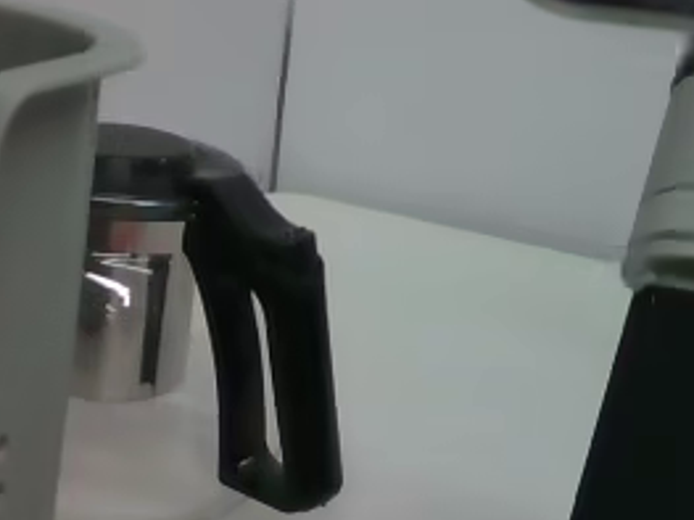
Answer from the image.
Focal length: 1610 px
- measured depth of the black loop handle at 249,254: 50.0 cm
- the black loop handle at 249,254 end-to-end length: 11.3 cm
